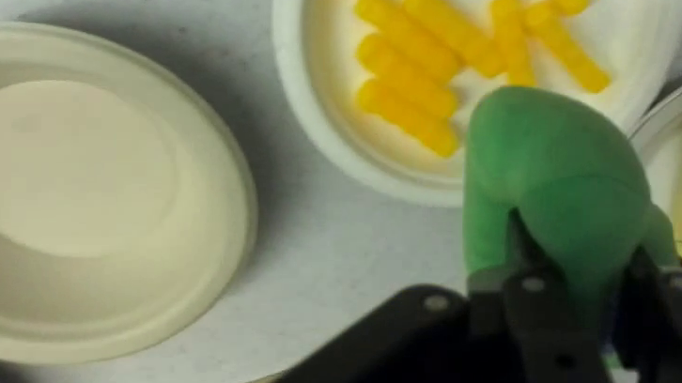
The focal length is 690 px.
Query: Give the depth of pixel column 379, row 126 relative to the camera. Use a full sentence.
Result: The depth at pixel column 379, row 126 is 31.0 cm.
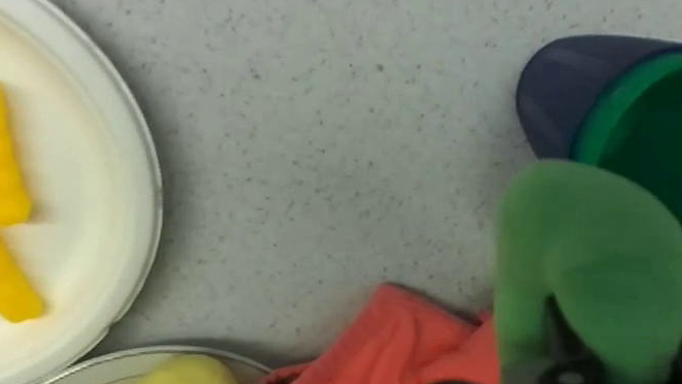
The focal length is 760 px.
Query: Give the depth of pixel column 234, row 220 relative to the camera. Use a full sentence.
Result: The depth at pixel column 234, row 220 is 32.8 cm.
